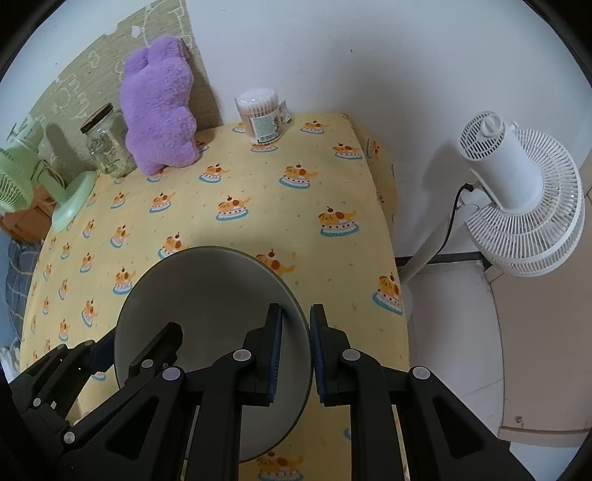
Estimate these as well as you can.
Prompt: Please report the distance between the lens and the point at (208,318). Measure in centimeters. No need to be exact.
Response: Approximately 15 cm

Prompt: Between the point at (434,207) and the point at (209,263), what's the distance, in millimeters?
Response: Approximately 623 mm

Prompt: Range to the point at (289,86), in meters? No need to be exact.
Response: Approximately 0.29 m

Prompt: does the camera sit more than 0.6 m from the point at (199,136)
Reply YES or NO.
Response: NO

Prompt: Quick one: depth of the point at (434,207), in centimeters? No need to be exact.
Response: Approximately 54 cm

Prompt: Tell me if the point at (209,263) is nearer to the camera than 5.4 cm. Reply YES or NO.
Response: NO

